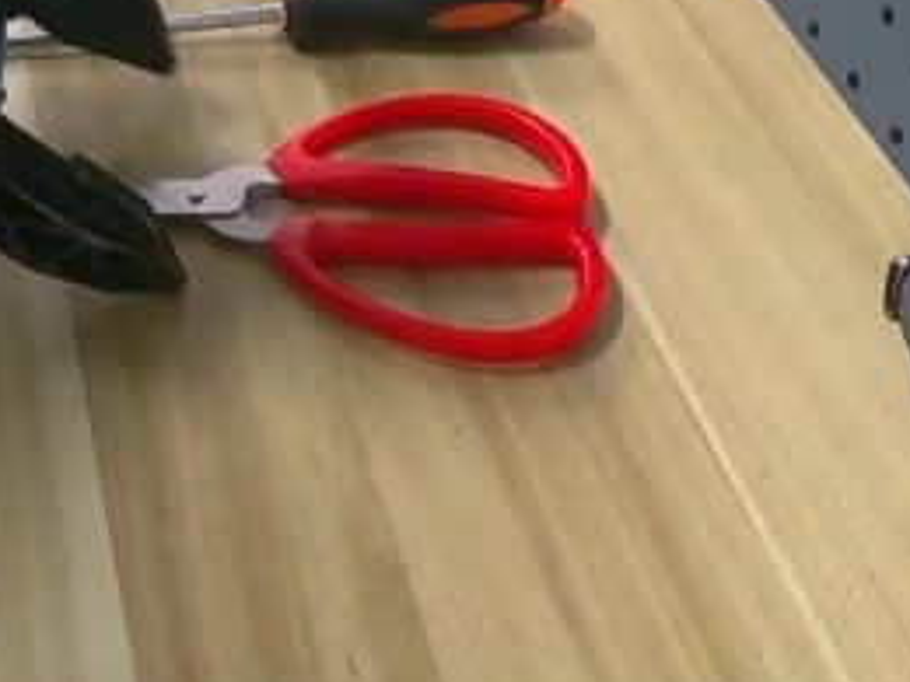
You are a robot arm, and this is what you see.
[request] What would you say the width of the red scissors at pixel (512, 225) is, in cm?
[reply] Approximately 9 cm.
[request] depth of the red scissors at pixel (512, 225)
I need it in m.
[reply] Approximately 0.34 m.
